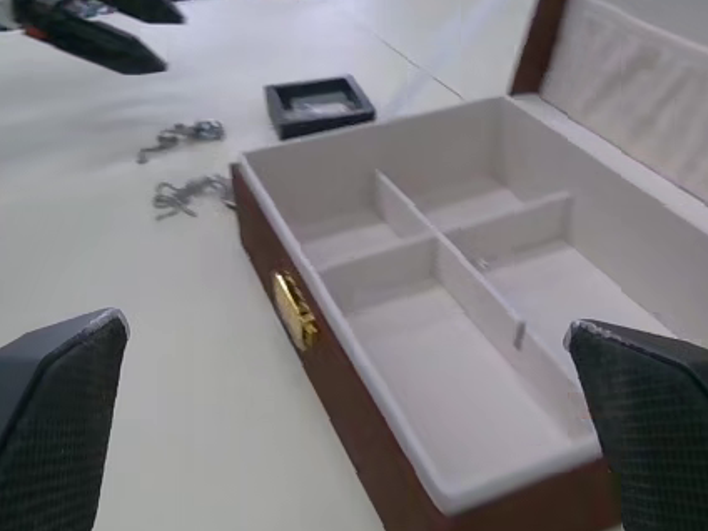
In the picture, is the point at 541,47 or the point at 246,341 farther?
the point at 541,47

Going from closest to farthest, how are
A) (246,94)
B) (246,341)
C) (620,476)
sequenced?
(620,476), (246,341), (246,94)

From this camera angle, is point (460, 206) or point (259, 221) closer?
point (259, 221)

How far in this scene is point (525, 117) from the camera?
0.369 metres

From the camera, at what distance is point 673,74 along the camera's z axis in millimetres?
313

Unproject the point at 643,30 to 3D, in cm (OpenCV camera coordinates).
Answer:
(13.8, -11.2, 32.5)

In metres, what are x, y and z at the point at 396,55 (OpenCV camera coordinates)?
(0.036, -0.183, 0.581)

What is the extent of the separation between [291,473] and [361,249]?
141 mm

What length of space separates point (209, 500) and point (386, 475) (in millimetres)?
74

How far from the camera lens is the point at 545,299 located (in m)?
0.324

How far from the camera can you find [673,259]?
29.7cm

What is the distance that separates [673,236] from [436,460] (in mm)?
145

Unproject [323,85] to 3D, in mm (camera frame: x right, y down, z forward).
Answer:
(-25, -136, 500)

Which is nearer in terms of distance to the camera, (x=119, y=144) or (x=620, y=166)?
(x=620, y=166)

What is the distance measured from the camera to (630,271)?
0.321 m

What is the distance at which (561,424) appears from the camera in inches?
10.35

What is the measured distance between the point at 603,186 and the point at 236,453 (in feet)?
0.704

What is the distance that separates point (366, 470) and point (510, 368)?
0.085 meters

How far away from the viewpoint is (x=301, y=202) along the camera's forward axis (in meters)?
0.361

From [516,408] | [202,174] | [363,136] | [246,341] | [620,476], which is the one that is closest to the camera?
[620,476]

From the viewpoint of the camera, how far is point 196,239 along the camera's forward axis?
14.81 inches

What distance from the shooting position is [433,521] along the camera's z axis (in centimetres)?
18.9

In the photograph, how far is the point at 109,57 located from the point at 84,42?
2.0 cm
